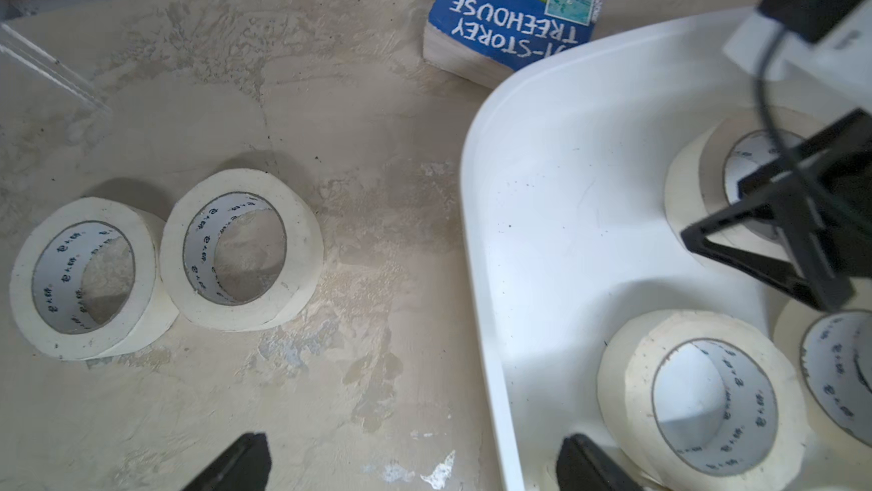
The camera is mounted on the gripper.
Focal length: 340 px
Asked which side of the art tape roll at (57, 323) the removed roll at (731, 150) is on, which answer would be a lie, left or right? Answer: left
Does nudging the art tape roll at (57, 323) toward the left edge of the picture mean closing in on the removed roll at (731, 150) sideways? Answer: no
